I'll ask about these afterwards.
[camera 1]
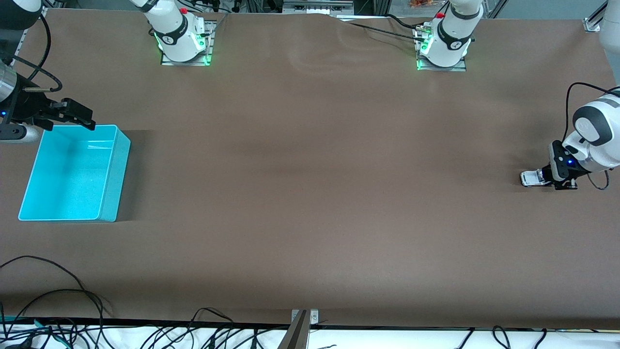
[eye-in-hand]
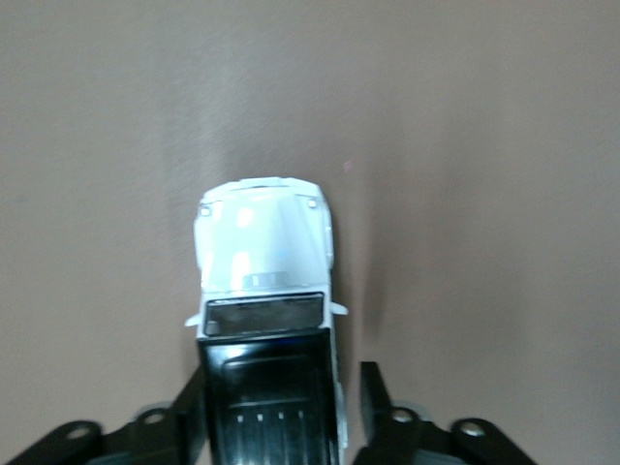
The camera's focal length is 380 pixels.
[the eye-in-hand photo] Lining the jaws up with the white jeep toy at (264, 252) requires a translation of 9 mm left and 57 mm up.
